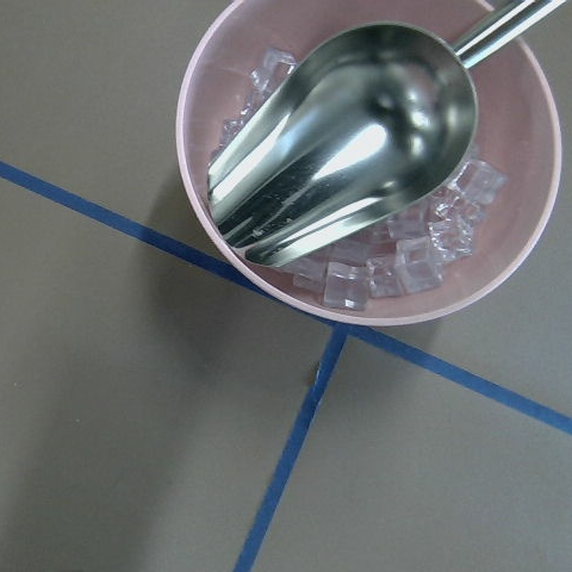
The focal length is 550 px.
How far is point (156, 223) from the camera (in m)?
0.37
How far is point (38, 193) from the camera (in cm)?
37.2
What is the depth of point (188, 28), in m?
0.39
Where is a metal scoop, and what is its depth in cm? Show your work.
Location: (370, 124)
Edges: (318, 48), (450, 172)
Size in pixels = √((450 - 318)² + (172 - 48)²) = 181 px
Real size ≈ 9.7 cm
Distance = focal length × real size / size in pixels = 550 × 9.7 / 181 = 29.5 cm
